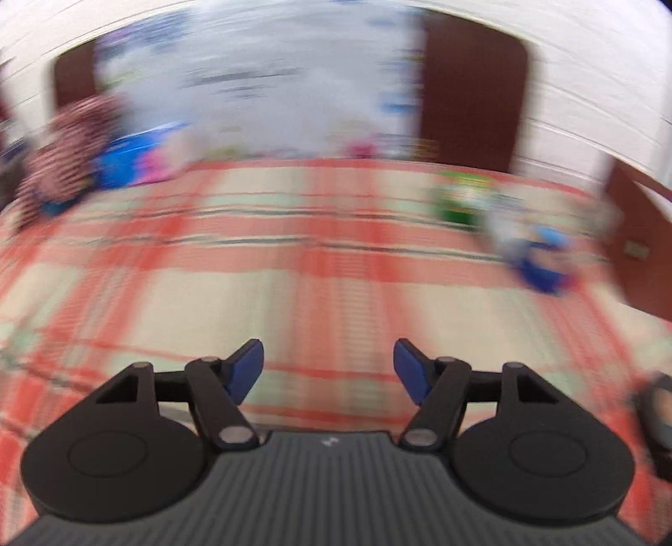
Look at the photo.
(1) How far does pixel [119, 493] lie from the point of view of this shot? Give it in metres. Format: JSON
Solution: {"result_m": 0.036}
(2) From this vantage point, how far off is pixel [97, 319]? Give it in metres. Format: JSON
Solution: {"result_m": 0.187}
(3) From the camera, how far is pixel [396, 207]? Give it in metres. Format: JSON
Solution: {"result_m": 0.315}
(4) Pixel [162, 124] or pixel [152, 352]: which one is farther away from the camera? Format: JSON
Solution: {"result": "pixel [162, 124]"}
(5) depth of pixel [364, 78]
Give it in metres. Format: JSON
Solution: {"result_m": 0.368}
(6) what is distance between pixel [119, 493] and pixel [97, 319]
Give it in metres. Format: JSON
Solution: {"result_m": 0.202}
